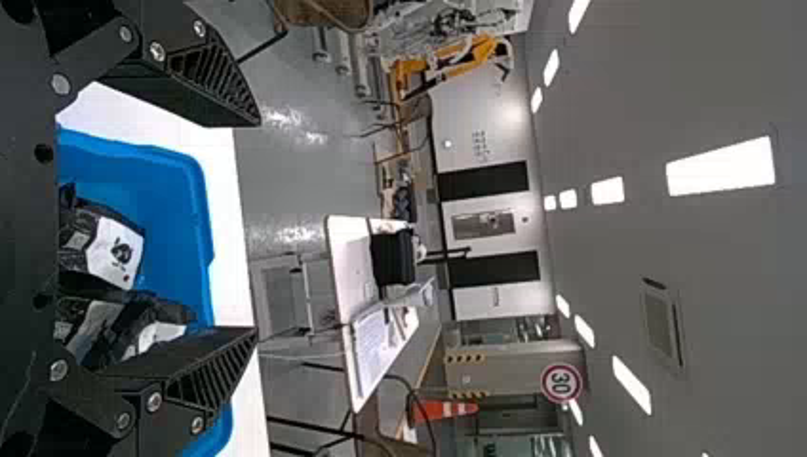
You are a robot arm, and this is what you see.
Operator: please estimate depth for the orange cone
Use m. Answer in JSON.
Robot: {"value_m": 4.81}
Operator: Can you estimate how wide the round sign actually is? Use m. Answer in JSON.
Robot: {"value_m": 0.46}
